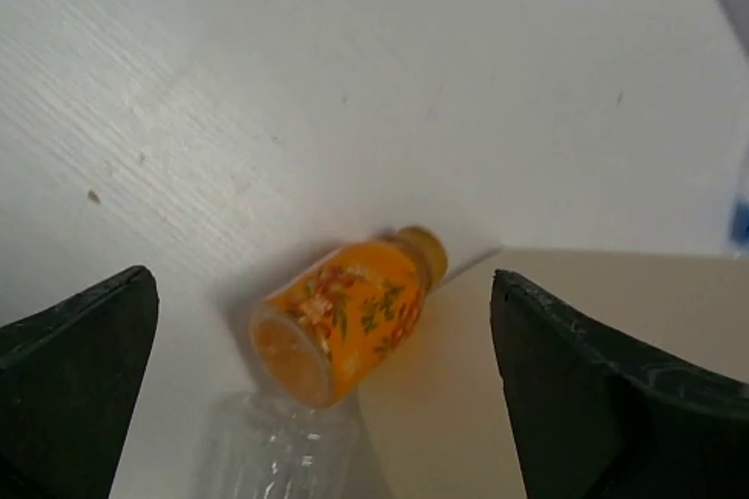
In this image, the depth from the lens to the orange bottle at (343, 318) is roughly 29 centimeters.
